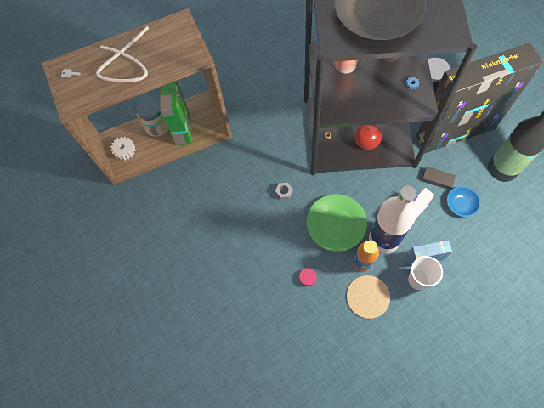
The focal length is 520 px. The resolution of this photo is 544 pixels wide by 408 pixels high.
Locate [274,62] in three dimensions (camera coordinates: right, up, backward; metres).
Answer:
(0.006, 0.402, -1.487)

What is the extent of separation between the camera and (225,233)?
1312 mm

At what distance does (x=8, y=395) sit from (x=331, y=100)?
99.0 cm

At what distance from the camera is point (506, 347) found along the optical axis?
118.4 cm

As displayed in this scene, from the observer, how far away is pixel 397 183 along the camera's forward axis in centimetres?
133.8

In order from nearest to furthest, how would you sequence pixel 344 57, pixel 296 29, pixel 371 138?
pixel 344 57, pixel 371 138, pixel 296 29

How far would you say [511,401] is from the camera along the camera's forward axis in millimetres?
1143

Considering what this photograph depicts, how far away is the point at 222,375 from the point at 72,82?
0.719 meters

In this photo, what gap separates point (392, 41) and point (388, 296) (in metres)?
0.599

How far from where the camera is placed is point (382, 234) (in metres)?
1.158

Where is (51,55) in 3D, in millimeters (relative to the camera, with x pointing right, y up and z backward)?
(-646, 434, -1532)

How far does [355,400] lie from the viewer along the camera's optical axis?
115.8 centimetres

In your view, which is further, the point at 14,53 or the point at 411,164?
the point at 14,53

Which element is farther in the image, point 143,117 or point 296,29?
point 296,29

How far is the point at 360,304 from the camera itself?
1229 millimetres

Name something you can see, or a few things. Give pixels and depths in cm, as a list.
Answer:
- gear (122, 148): 139.9 cm
- plate (337, 223): 130.3 cm

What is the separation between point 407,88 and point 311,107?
1.072 feet

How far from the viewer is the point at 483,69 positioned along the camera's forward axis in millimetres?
1109
